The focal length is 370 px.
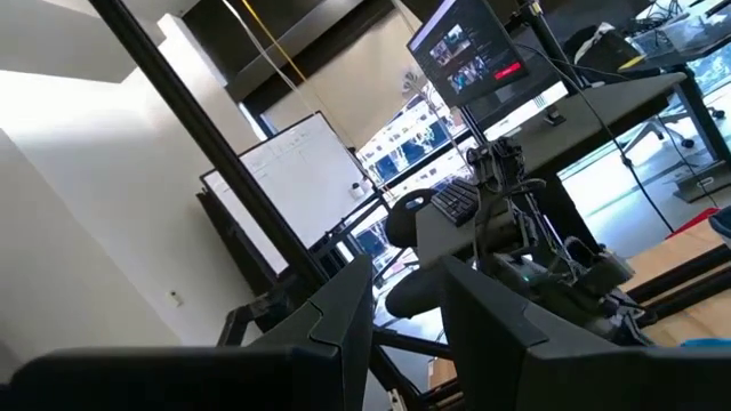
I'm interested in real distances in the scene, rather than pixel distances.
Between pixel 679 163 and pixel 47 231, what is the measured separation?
4101mm

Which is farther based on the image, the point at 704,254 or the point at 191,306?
the point at 191,306

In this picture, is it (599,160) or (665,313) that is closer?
(665,313)

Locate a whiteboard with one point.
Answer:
(290, 171)

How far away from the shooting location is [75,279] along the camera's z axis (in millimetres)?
2357

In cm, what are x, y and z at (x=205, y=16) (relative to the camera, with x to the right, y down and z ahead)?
(-152.1, -173.3, 332.6)

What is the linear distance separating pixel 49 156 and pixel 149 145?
2.432 feet

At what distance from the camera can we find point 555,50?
129.0 cm

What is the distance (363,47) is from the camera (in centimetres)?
323.2

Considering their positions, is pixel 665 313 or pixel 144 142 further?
pixel 144 142

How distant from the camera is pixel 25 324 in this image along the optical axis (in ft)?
8.109

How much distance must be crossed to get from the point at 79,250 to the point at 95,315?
448 millimetres

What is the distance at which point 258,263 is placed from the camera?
2640 millimetres

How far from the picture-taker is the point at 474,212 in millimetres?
1076

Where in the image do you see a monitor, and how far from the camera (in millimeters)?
(474, 51), 1126 millimeters

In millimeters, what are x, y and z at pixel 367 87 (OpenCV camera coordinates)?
(-45, -1065, 3280)

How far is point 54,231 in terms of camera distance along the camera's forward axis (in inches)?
90.70

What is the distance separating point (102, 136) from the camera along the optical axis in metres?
2.746

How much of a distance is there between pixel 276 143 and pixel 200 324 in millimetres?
1448
